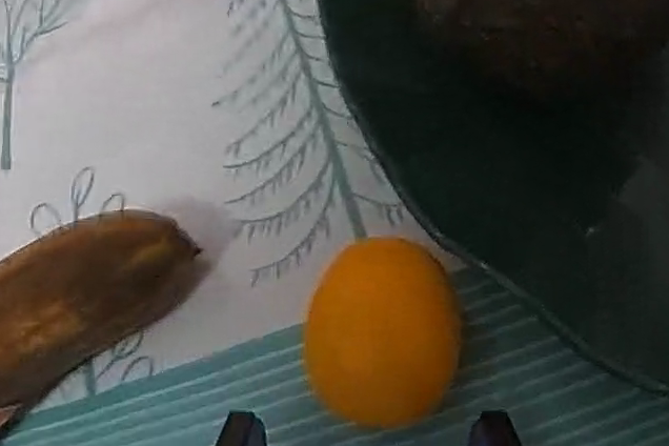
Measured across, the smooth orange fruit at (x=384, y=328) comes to 2.9cm.
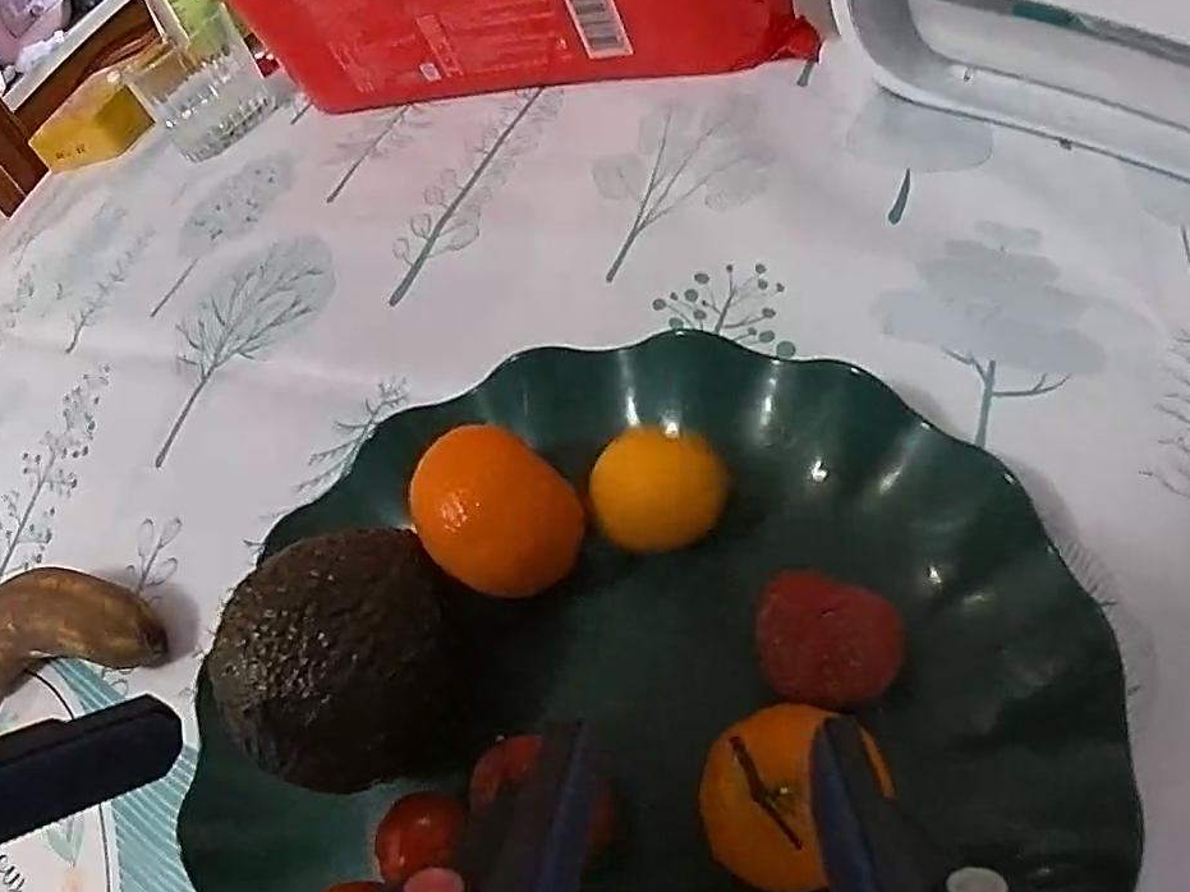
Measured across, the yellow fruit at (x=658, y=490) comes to 3.4cm.
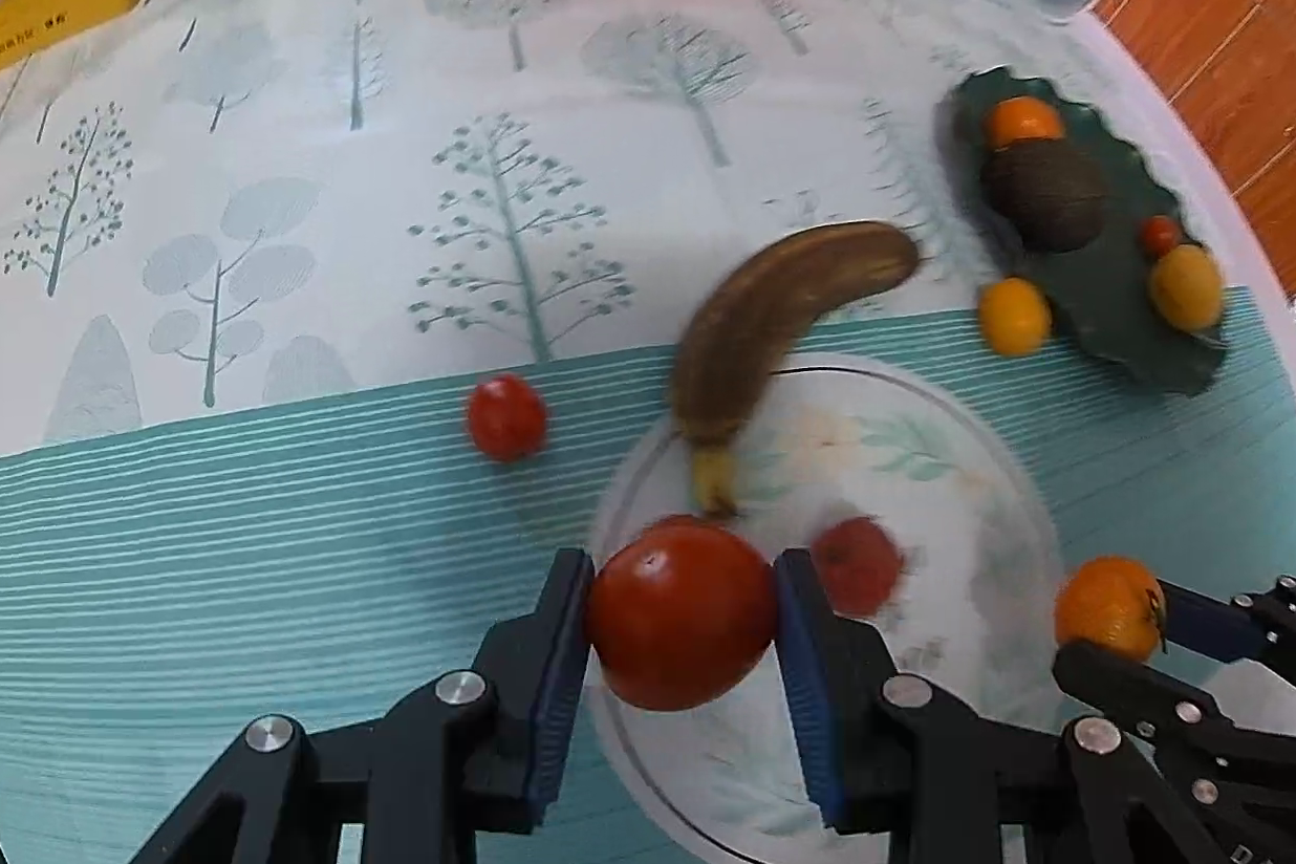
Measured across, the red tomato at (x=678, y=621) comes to 3.4cm.
